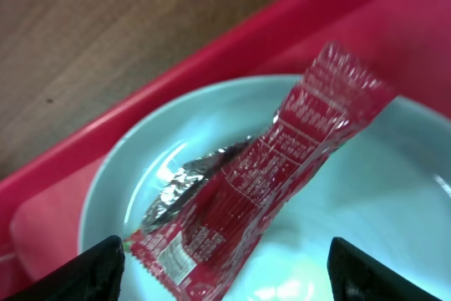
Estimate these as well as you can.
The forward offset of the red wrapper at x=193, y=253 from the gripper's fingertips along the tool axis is 1.0 cm.
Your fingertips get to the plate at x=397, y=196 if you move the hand 6.6 cm to the right, 1.3 cm up and 1.5 cm forward.
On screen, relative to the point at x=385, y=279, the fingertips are higher.
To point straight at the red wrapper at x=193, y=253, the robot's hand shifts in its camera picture down.
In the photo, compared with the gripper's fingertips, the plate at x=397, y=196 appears higher.
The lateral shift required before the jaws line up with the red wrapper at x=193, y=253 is 1.3 cm to the left.
